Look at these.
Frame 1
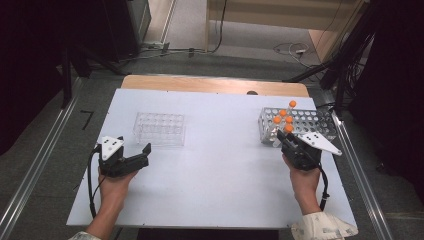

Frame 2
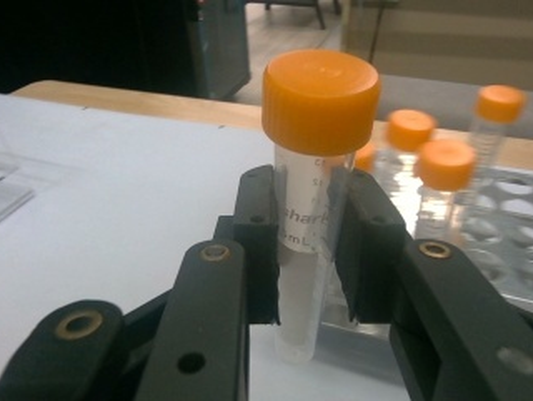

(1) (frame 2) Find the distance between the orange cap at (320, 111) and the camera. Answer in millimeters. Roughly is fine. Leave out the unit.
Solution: 59
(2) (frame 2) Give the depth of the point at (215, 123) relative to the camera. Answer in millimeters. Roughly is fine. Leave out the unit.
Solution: 479
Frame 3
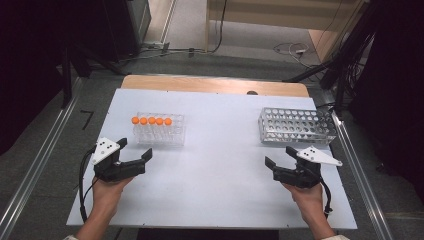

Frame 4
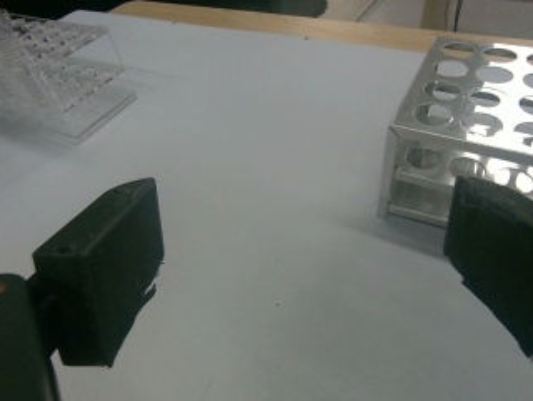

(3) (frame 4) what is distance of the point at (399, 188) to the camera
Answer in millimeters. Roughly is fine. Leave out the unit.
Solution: 230
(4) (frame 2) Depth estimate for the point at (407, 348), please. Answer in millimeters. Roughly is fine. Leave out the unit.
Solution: 71
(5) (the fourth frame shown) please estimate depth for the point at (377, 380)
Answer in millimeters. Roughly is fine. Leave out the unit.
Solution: 170
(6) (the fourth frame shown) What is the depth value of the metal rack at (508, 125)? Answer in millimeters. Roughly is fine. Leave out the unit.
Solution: 169
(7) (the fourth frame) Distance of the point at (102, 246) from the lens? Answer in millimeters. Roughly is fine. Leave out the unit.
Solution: 71
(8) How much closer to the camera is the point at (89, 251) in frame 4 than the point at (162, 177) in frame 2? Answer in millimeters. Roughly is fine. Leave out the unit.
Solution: 289
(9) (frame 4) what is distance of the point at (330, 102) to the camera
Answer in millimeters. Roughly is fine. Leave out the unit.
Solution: 326
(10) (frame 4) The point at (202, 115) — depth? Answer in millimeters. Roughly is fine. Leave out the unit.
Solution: 339
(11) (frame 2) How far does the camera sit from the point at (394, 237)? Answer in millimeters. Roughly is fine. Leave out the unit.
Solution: 74
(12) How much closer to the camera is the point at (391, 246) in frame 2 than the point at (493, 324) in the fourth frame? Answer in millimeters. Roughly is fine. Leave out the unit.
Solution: 105
